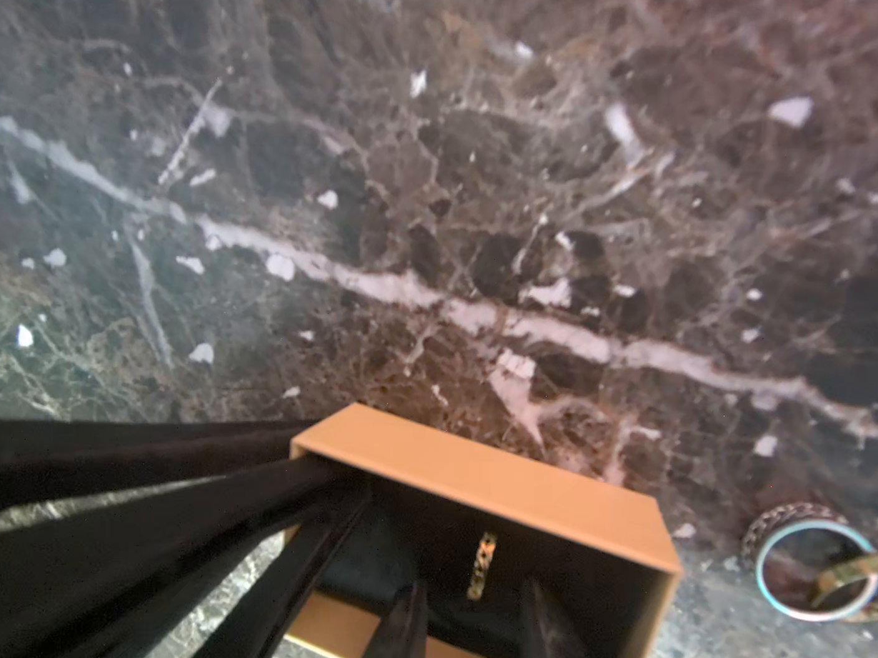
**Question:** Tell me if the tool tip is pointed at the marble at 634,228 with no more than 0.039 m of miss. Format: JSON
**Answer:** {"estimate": false}

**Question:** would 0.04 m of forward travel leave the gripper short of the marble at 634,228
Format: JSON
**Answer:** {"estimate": false}

